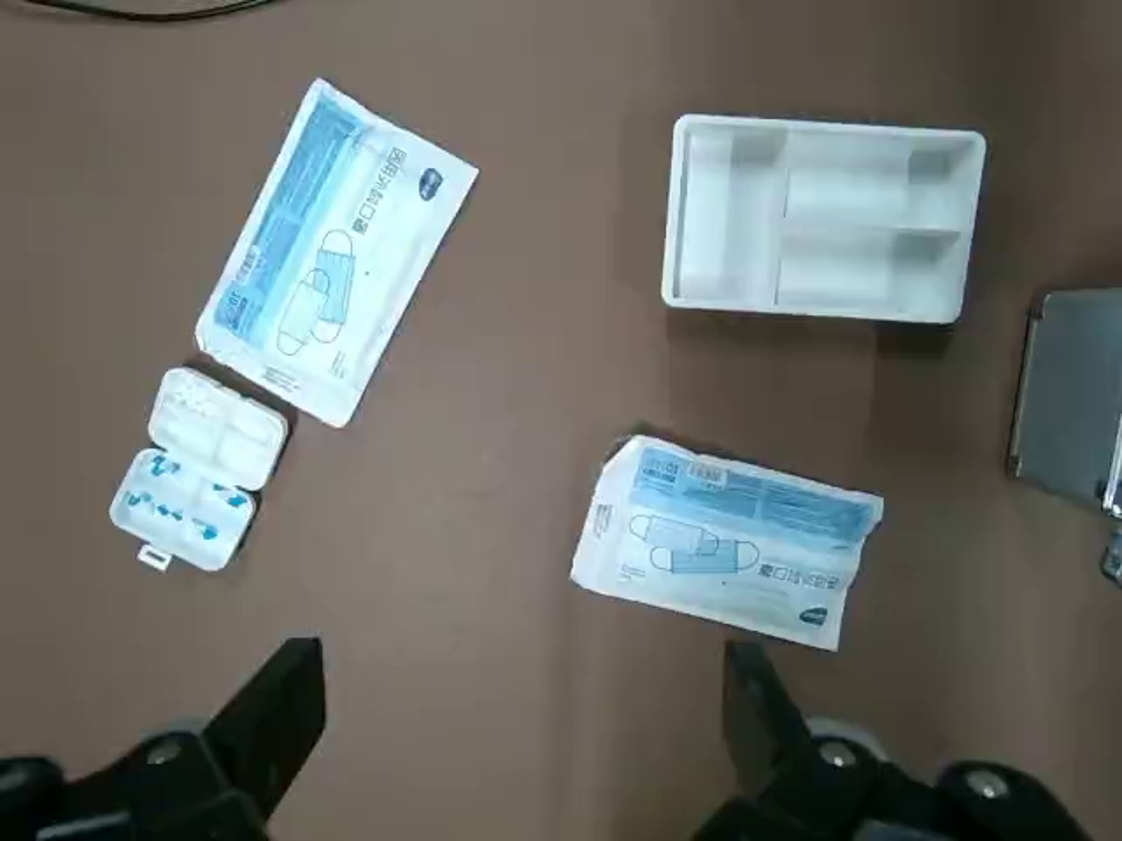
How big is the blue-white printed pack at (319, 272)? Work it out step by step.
Real size ≈ 24.1 cm
Edges: (261, 384), (396, 126)
Size in pixels = √((396 - 261)² + (384 - 126)²) = 291 px
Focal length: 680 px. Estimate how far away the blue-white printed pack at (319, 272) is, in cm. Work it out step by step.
Depth = focal length · real size / size in pixels = 680 · 24.1 / 291 = 56.3 cm
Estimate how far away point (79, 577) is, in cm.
61.5
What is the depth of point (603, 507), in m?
0.58
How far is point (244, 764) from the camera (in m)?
0.11
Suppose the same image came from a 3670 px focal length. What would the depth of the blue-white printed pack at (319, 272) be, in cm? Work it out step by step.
Depth = focal length · real size / size in pixels = 3670 · 24.1 / 291 = 303.9 cm
